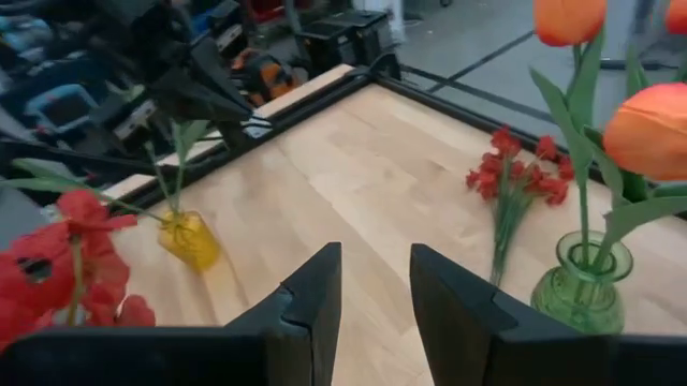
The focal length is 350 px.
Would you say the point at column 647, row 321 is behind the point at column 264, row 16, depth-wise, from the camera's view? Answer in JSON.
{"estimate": false}

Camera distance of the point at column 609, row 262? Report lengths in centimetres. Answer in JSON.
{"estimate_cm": 26.1}

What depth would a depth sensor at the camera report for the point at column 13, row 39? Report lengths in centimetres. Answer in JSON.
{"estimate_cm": 202.6}

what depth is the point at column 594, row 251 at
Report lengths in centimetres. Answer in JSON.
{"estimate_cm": 27.4}

